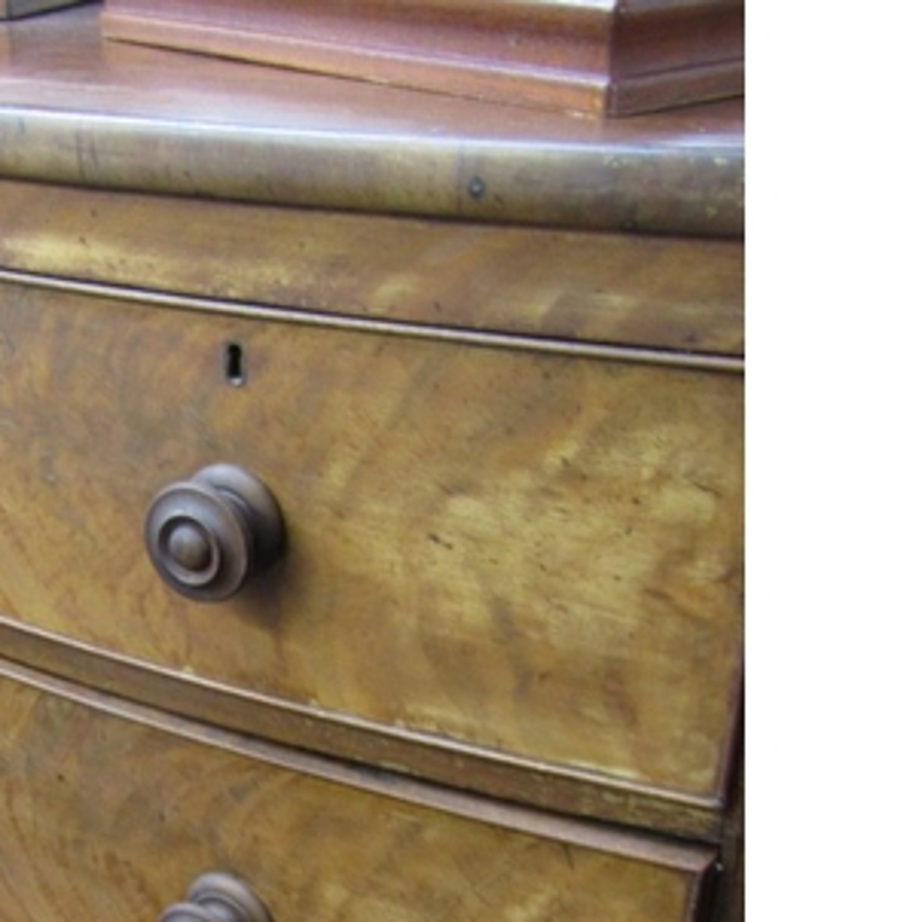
what's the real distance the drawer handle knob seen at (x=212, y=532) to point (x=431, y=764)
(Unit: centimeters) 14.7
distance point (x=578, y=908) and point (x=352, y=71)
(Unit: centimeters) 39.5
How far is the drawer handle knob seen at (x=212, y=532) from me, looking through this camera, in centimeters? 104.5
i need the depth for point (x=431, y=764)
(Unit: centimeters) 107.1
Looking at this photo, what's the depth of point (x=386, y=398), in centimeters? 100.5
Give the depth of point (x=578, y=908) relative to the camera. (Unit: centimeters) 105.9
